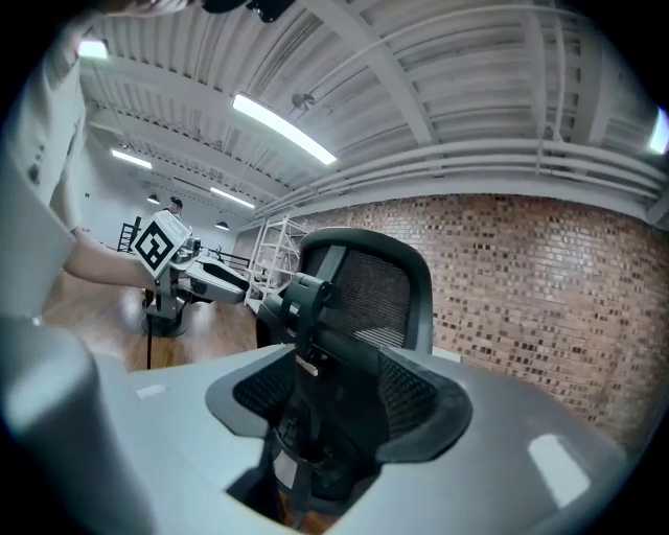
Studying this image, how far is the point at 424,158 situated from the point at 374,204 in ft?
3.03

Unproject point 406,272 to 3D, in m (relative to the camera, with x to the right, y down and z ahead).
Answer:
(0.097, 0.006, 0.209)

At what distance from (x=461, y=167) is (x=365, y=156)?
1.37m

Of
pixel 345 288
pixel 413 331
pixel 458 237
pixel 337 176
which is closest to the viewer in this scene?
pixel 413 331

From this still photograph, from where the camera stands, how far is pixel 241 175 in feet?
9.07

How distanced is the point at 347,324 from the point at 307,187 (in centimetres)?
294.0

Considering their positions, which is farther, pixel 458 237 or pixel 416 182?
pixel 416 182

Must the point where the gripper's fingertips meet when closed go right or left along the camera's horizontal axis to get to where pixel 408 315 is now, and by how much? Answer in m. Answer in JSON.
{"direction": "right", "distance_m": 0.104}

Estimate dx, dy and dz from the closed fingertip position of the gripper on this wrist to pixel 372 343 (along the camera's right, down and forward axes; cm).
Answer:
(5.6, 4.9, 9.2)

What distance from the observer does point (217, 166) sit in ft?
8.19

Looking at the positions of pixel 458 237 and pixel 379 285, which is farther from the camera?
pixel 458 237

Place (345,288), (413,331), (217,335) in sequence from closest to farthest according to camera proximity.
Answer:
(413,331)
(345,288)
(217,335)

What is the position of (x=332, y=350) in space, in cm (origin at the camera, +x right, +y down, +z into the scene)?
(-0.5, 10.6, 18.8)

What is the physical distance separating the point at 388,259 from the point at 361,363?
14.1 cm

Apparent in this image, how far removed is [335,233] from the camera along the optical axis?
252mm

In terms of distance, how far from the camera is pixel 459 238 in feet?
4.43

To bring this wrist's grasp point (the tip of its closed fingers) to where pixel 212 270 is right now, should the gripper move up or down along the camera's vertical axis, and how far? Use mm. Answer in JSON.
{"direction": "up", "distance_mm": 49}

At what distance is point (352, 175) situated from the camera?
2.17 metres

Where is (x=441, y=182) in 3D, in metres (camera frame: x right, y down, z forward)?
(1.267, -1.036, 1.559)

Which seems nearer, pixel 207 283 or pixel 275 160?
pixel 207 283

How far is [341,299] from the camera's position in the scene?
22.8cm

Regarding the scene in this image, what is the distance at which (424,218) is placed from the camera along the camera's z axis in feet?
5.42

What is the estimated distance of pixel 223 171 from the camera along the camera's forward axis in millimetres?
2655

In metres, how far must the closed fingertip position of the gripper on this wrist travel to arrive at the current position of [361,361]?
0.10

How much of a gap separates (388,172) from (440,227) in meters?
0.90

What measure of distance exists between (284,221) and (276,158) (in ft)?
4.27

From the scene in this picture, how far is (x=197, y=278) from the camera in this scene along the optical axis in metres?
0.18
